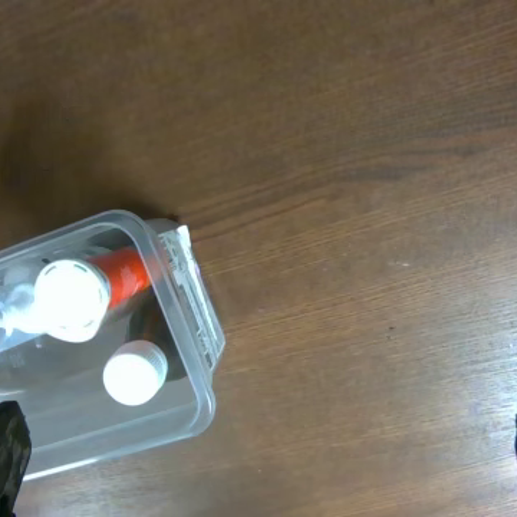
1. Should the jaws be shifted right to match up with the white cap at (135, 371)? (yes/no)
no
2. How far must the end effector move forward until its tips are level with the white cap at (135, 371)? In millimeters, please. Digits only.
123
